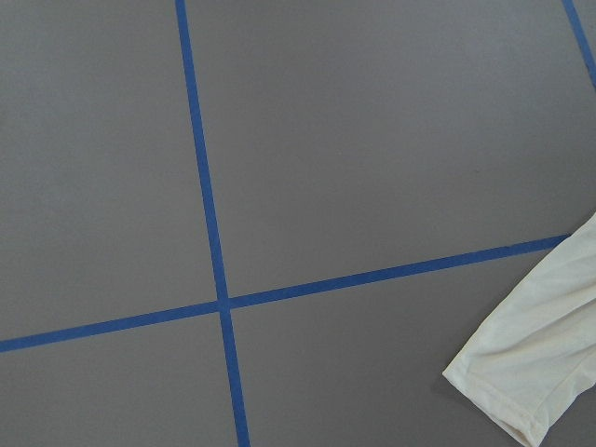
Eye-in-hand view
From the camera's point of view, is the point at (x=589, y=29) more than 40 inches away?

no

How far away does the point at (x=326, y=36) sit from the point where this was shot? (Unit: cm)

Looks like 44.4 centimetres.

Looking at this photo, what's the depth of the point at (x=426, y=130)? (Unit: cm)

Approximately 42.2 centimetres.

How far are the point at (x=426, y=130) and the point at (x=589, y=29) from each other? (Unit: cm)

I'd say 20.7 centimetres.

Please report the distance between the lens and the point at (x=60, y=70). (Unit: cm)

Around 44.1 centimetres.

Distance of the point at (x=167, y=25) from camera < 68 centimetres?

yes

